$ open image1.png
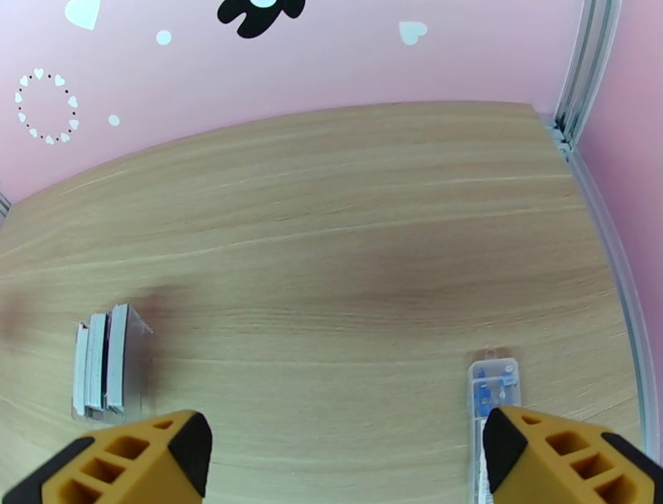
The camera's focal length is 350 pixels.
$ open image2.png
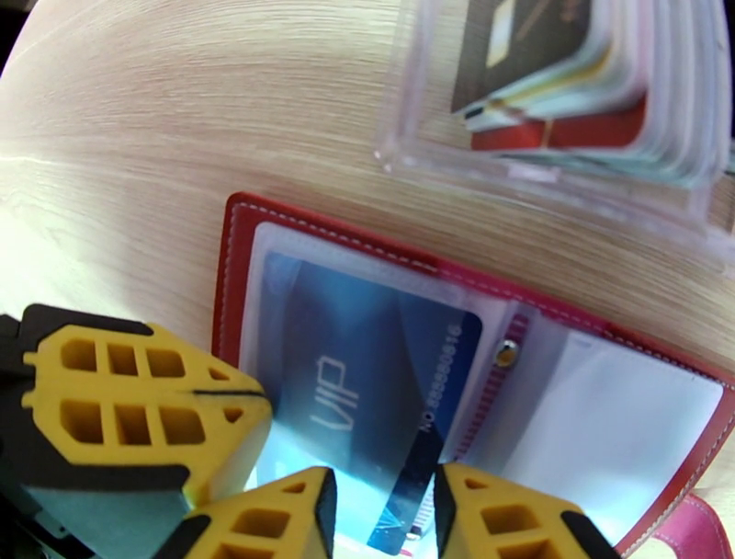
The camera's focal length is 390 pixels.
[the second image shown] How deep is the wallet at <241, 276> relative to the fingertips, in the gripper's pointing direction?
3.6 centimeters

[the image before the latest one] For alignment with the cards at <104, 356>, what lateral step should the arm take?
20.2 centimeters left

